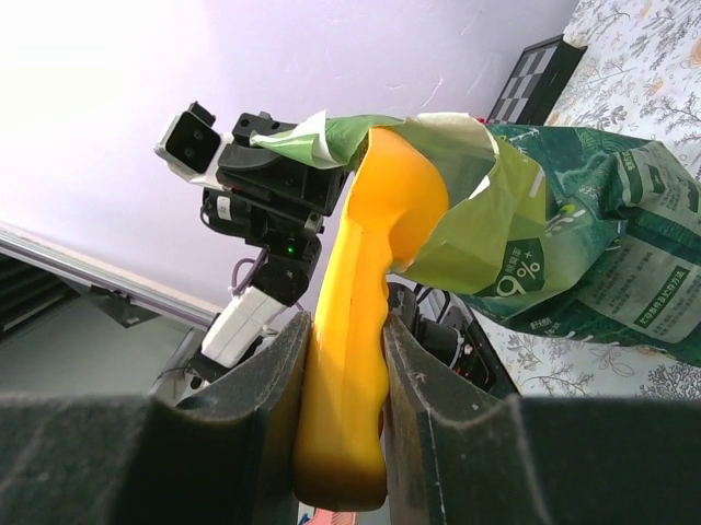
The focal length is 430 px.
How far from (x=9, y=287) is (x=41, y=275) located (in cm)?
25.8

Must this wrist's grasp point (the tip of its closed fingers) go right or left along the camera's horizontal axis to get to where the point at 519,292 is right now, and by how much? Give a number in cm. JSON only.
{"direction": "right", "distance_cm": 8.8}

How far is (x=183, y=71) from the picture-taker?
0.748 metres

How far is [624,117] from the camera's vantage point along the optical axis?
42.1 centimetres

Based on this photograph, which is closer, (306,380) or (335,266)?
(306,380)

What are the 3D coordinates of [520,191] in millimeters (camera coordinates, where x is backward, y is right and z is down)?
(-211, 84, -37)

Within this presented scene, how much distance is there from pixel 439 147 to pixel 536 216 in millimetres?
60

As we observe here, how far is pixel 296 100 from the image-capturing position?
29.83 inches

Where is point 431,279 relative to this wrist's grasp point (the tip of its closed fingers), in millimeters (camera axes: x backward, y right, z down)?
(-65, 41, -13)

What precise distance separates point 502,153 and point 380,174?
0.218 ft

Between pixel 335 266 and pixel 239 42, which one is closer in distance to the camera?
pixel 335 266

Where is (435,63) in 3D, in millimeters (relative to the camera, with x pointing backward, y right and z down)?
(-734, 145, -349)

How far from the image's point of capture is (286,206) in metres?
0.367

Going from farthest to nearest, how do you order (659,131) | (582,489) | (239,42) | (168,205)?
(168,205) → (239,42) → (659,131) → (582,489)

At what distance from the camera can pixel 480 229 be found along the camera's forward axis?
0.668ft

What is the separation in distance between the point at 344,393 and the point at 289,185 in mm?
262

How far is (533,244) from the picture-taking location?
217mm

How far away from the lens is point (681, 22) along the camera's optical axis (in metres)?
0.397

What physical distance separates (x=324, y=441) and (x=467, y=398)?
0.121ft

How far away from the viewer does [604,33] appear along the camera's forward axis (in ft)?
1.766

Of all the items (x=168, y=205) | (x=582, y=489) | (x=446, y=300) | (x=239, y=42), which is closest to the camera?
(x=582, y=489)

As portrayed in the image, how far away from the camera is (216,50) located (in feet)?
2.417

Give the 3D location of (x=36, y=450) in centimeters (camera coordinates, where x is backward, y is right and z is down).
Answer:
(-3.2, -2.4, 1.4)

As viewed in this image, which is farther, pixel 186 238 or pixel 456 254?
pixel 186 238

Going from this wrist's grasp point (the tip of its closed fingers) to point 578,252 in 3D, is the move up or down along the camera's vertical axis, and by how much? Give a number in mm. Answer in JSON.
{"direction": "up", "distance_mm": 27}

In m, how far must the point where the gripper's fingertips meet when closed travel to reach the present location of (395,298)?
0.383

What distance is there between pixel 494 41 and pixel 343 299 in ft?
2.445
